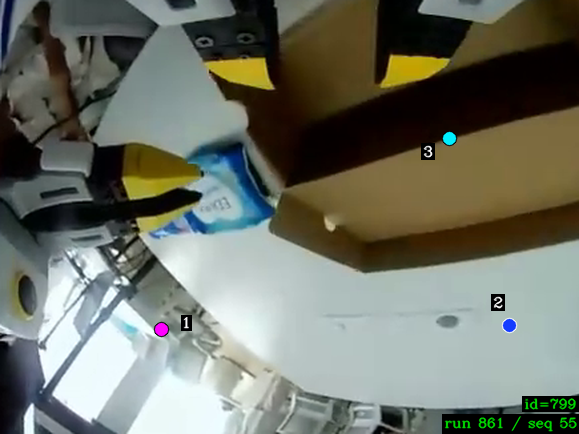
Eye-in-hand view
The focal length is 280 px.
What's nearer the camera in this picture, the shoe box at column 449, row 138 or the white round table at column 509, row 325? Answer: The shoe box
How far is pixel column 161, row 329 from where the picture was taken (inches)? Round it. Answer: 81 in
